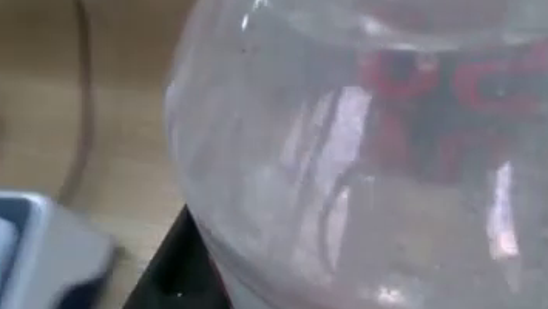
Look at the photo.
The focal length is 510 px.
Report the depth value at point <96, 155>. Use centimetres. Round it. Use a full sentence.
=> Relative to the camera, point <96, 155> sits at a depth of 38 centimetres.
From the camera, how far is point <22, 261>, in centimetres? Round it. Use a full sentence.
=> Point <22, 261> lies at roughly 27 centimetres from the camera.
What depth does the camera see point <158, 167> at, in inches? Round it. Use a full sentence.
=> Point <158, 167> lies at roughly 14 inches from the camera.
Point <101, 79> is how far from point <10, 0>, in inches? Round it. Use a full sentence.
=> Going straight from point <10, 0> to point <101, 79> covers 7 inches.
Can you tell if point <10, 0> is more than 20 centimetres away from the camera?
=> yes
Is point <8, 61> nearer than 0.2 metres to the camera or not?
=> no
